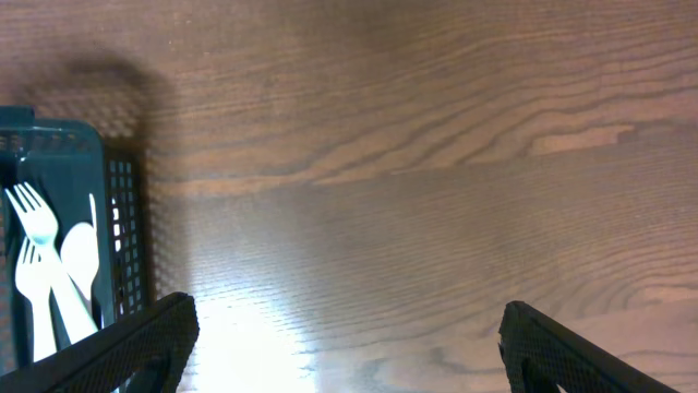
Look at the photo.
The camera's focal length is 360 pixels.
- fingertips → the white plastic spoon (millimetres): 317
